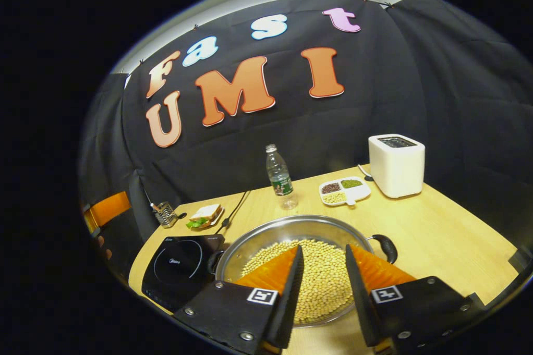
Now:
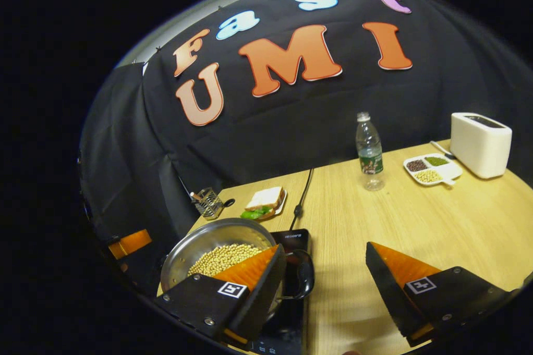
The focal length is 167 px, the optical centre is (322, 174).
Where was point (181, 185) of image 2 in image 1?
[146, 197]
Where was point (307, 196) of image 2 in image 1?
[238, 212]
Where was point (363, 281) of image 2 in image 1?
hidden
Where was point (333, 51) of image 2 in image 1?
[270, 83]
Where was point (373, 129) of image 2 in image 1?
[279, 158]
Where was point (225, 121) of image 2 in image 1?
[182, 145]
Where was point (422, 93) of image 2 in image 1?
[352, 118]
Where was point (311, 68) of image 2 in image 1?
[248, 101]
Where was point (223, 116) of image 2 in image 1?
[181, 141]
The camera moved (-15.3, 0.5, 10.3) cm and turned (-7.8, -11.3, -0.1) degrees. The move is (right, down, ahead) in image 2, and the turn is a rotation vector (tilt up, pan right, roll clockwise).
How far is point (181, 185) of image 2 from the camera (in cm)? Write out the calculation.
Same point in image 1: (146, 197)
Lens distortion: too large to triangulate
Estimated depth ≈ 62.6 cm
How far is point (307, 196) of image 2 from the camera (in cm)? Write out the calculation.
Same point in image 1: (238, 212)
Lens distortion: too large to triangulate
Estimated depth ≈ 49.8 cm
